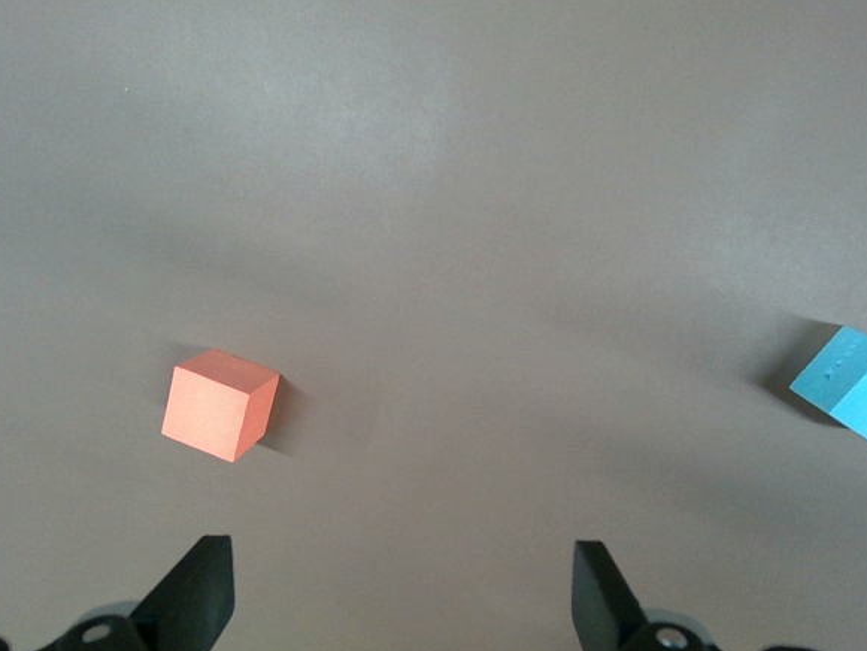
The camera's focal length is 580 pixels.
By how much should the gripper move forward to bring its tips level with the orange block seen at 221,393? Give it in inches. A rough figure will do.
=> 11
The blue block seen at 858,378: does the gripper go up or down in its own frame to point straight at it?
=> up
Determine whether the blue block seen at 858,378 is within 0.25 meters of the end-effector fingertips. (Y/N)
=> N
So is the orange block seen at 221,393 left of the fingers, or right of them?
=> left
